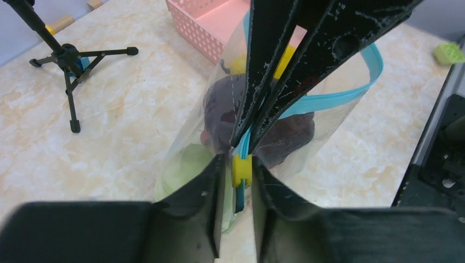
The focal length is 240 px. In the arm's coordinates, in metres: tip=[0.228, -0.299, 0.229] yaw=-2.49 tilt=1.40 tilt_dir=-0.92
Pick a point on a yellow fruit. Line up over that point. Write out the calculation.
Yellow fruit: pixel (239, 69)
Going straight down, the gripper lands at: (236, 162)
Offset right in the picture ≈ 0.002 m
Offset up in the picture ≈ 0.055 m
Picture right, in the arm's axes = (cos(yaw), sin(yaw)) = (cos(-2.49), sin(-2.49)) = (-0.795, -0.606)
Picture up, in the arm's axes = (-sin(yaw), cos(yaw)) = (0.606, -0.795)
Move = offset right × picture right + offset up × picture up = 0.002 × (-0.795, -0.606) + 0.055 × (0.606, -0.795) = (0.032, -0.045) m
Goal = tip + move = (0.228, -0.299) + (0.032, -0.045) = (0.260, -0.344) m
Distance to move = √(0.032² + (-0.045)²) = 0.055 m
Lined up before moving (within 0.02 m)? 0.055 ≥ 0.02, so no
